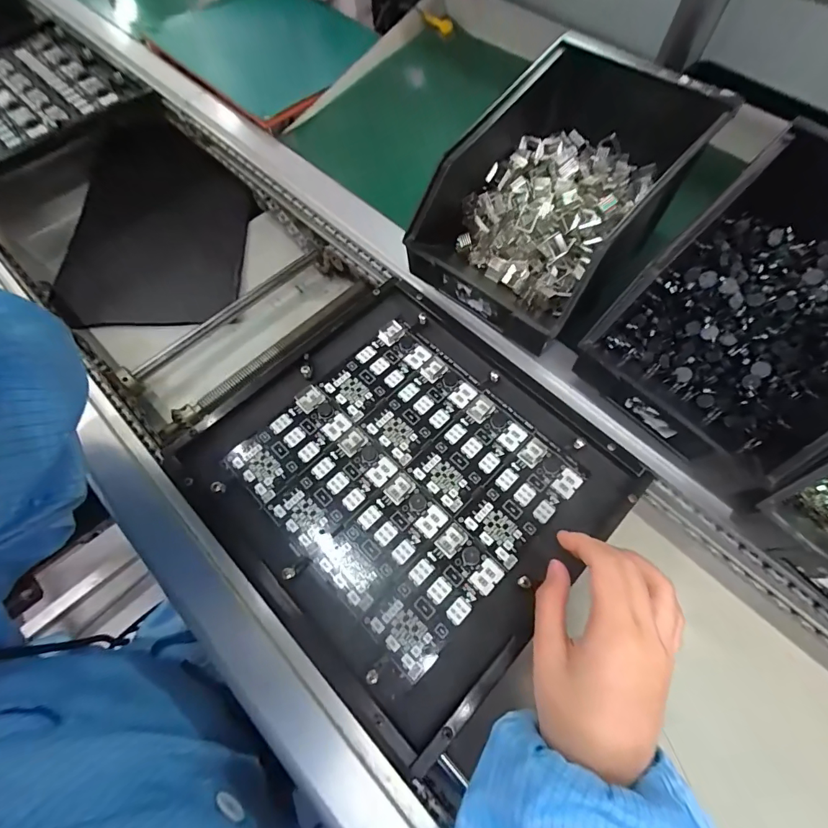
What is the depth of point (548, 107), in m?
0.310
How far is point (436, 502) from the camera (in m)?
0.326
